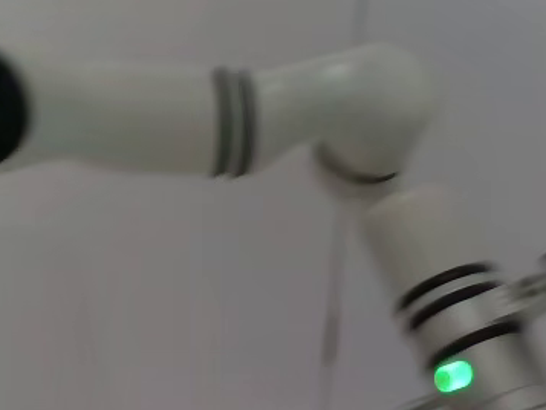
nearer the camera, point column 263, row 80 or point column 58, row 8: Point column 263, row 80
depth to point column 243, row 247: 774 mm
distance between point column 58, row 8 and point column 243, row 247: 239 mm
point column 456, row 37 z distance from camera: 782 mm
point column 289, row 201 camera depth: 775 mm
